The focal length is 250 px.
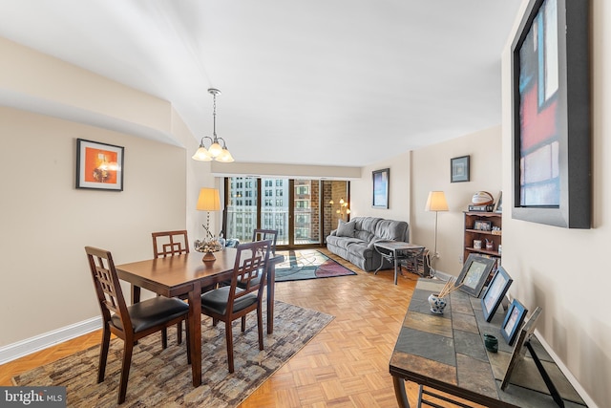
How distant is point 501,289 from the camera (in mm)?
1161

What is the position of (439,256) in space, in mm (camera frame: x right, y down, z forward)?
(2370, 928, 4434)

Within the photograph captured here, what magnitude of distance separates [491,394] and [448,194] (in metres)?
4.06

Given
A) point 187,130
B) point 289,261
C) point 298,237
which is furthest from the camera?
point 298,237

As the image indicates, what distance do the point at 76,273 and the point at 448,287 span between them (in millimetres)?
3347

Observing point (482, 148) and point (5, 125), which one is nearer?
point (5, 125)

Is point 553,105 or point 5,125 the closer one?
point 553,105

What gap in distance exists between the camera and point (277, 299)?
11.5 ft

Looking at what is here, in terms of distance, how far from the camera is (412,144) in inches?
182

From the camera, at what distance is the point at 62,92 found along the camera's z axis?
2.04m

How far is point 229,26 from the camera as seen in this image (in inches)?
62.1

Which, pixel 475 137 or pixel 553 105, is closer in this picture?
pixel 553 105

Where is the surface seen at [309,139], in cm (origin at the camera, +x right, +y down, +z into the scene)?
(7, -111, 428)

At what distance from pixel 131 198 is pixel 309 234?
5.31 m

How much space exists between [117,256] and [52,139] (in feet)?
4.33

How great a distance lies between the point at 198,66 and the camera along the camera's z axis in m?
2.05

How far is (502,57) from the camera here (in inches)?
67.7

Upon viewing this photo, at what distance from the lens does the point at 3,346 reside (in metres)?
2.11

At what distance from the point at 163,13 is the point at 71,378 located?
263 cm

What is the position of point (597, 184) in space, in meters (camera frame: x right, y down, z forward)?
(0.82, -0.05, 0.71)

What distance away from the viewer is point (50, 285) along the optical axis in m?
2.39

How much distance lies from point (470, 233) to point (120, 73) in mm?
4607

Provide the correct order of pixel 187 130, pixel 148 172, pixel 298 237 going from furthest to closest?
pixel 298 237 > pixel 187 130 > pixel 148 172
